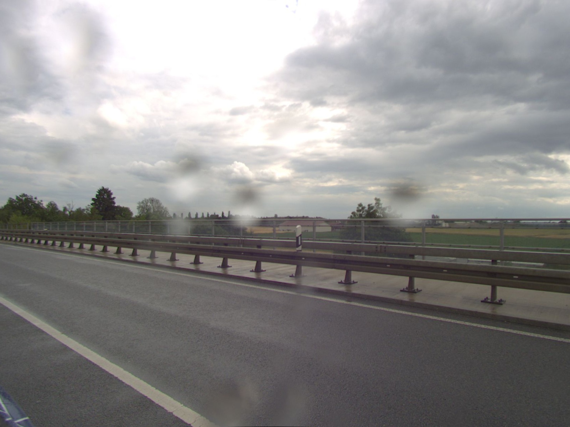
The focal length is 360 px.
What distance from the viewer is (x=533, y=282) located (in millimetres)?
5225

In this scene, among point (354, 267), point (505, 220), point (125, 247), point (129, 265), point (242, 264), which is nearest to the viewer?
point (354, 267)

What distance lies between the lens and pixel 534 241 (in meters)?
8.09

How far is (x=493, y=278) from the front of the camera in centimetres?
550

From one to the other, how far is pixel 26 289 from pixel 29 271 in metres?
3.45

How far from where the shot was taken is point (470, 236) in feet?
29.6

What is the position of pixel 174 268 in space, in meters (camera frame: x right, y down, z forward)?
(-3.21, 1.53, 10.19)

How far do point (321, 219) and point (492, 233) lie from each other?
490 centimetres

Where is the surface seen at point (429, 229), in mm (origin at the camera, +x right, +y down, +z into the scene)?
(3867, 419, 9621)

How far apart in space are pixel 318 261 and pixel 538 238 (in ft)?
16.2

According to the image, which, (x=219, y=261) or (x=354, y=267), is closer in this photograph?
(x=354, y=267)

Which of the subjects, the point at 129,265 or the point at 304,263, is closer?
the point at 304,263

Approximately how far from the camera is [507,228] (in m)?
8.43

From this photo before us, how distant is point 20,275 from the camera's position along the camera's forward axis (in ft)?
30.6

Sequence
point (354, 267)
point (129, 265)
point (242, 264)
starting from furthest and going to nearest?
1. point (129, 265)
2. point (242, 264)
3. point (354, 267)

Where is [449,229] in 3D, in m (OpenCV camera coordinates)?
(4.15, 0.40, 9.09)

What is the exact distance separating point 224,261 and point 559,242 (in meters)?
7.96

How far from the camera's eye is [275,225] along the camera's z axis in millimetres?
13097

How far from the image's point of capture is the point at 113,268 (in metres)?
10.5

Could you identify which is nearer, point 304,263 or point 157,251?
point 304,263

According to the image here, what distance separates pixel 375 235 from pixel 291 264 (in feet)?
105

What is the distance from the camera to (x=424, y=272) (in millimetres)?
6124

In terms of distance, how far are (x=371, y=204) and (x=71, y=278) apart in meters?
36.6
